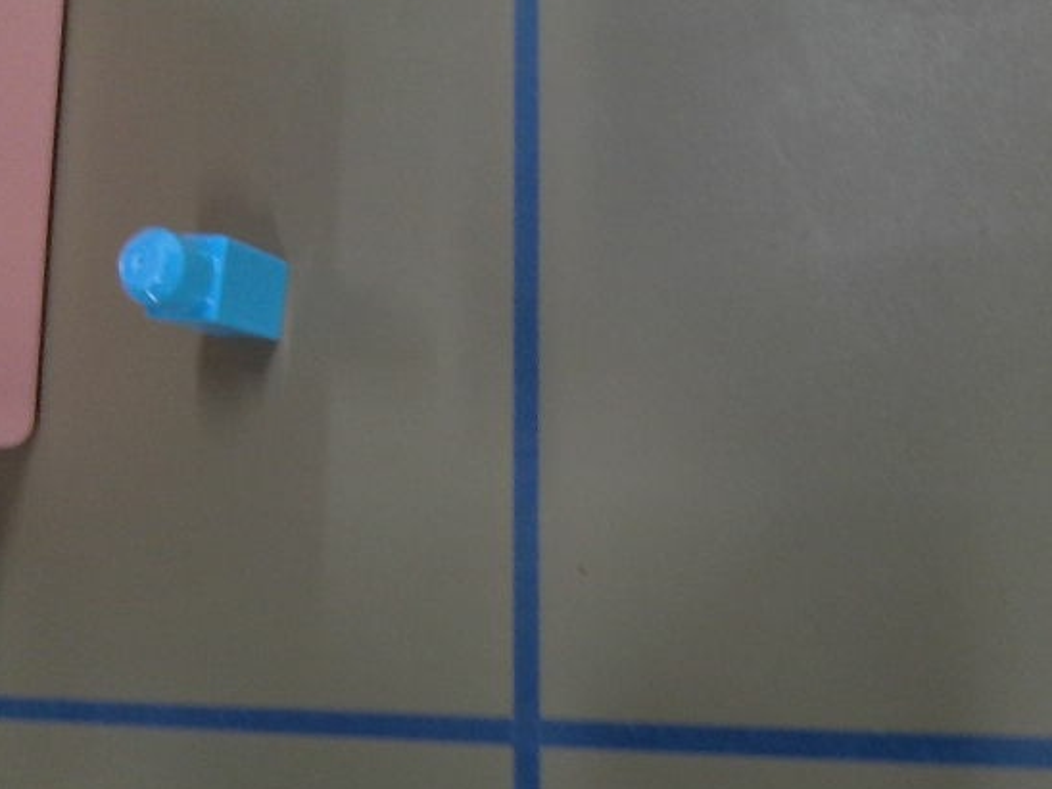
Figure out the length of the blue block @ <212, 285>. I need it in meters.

Estimated 0.061m.

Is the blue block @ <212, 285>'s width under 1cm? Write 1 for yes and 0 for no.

0

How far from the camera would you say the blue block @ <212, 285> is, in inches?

Roughly 12.5in from the viewpoint.

